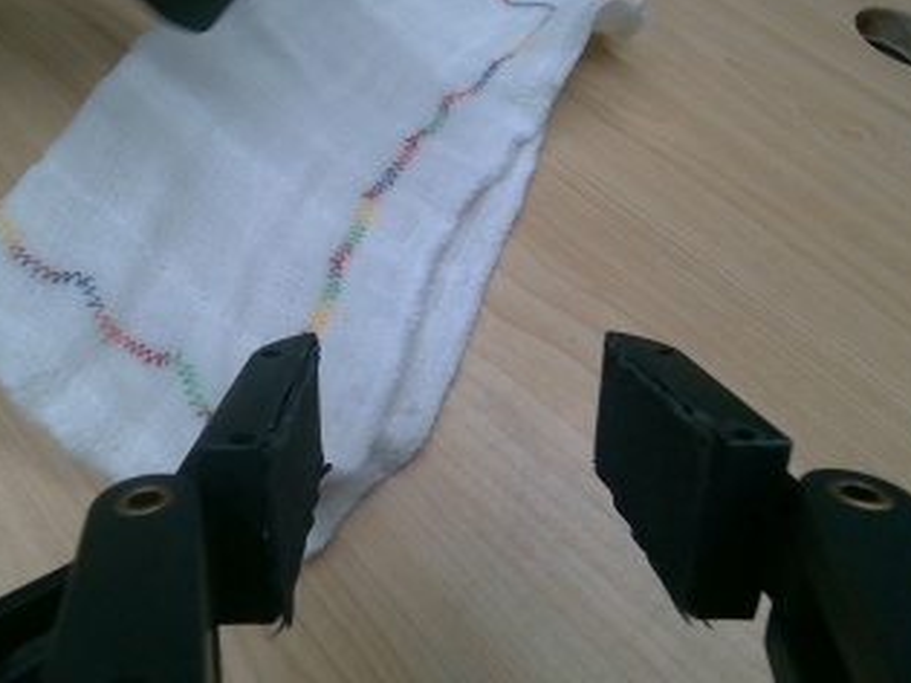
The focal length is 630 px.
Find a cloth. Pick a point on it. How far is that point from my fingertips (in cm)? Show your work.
Where the fingertips would meet: pixel (456, 372), depth: about 11.2 cm
Cloth: pixel (270, 198), depth: about 19.7 cm
Forward = object depth - fingertip depth = 19.7 - 11.2 = 8.5 cm
Right of the fingertips: about -5.2 cm
Down from the fingertips: about -5.0 cm
Straight-line distance = sqrt(forward^2 + right^2 + down^2) = sqrt(8.5^2 + (-5.2)^2 + (-5.0)^2) = 11.1 cm
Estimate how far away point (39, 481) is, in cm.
15.3
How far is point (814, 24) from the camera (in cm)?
31.0
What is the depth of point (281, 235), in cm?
19.2
